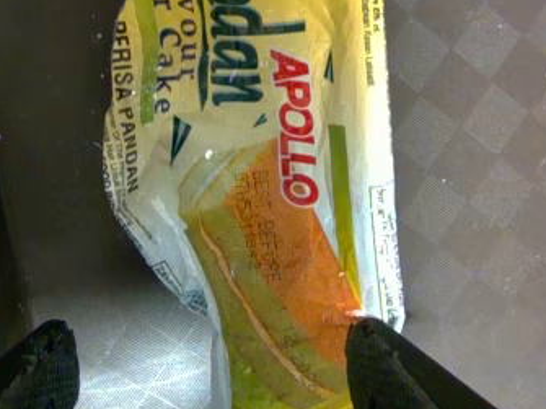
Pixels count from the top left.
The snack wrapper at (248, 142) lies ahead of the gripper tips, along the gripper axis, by 1.5 centimeters.
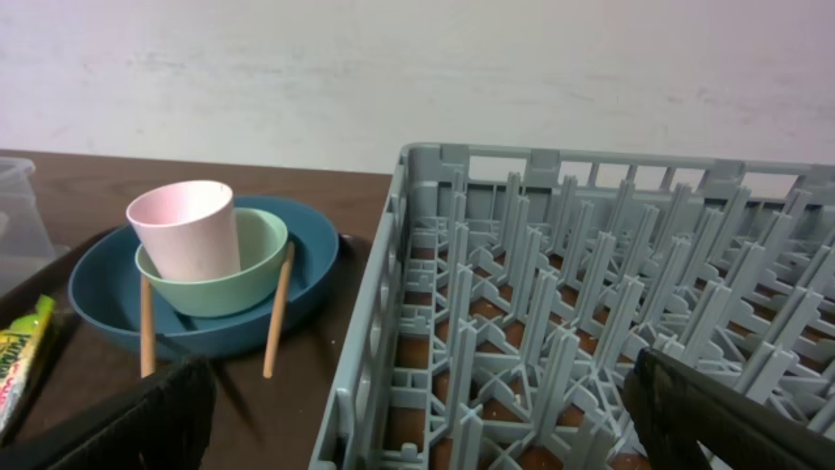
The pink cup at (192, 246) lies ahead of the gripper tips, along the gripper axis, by 20.4 centimeters.
